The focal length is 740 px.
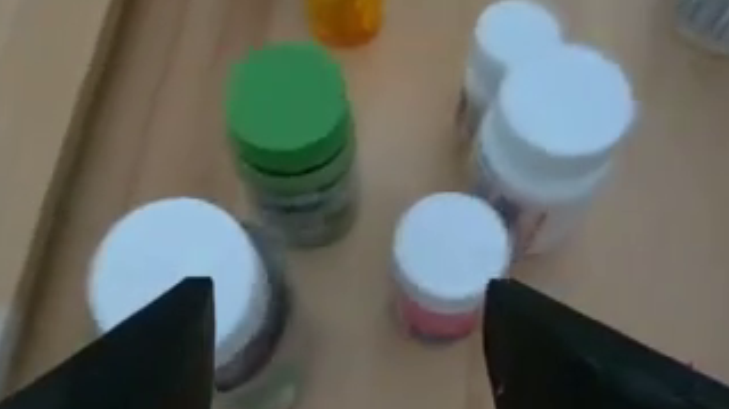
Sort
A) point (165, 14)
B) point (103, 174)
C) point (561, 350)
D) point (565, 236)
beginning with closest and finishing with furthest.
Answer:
point (561, 350), point (565, 236), point (103, 174), point (165, 14)

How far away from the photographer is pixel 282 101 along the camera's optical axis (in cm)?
25.4

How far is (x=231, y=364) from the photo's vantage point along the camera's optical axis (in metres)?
0.218

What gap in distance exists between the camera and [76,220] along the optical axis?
1.123ft

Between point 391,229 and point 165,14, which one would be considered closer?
point 391,229

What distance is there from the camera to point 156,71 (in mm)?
373

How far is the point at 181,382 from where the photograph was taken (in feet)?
0.268

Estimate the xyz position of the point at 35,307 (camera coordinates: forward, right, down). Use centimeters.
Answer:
(32.6, -15.1, 4.7)

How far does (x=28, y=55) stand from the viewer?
0.324 meters

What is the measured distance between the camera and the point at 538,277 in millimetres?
330

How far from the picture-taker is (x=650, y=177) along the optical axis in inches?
13.61

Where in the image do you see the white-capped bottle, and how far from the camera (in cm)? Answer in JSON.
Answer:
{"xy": [158, 252], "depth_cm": 21.2}

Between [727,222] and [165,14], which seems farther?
[165,14]

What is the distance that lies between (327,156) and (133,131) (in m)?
0.142

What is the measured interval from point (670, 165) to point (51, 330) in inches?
11.40

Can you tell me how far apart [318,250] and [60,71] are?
0.464 feet

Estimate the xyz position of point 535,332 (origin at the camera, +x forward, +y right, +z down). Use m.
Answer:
(0.091, 0.020, 0.015)

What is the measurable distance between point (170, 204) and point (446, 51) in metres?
0.200
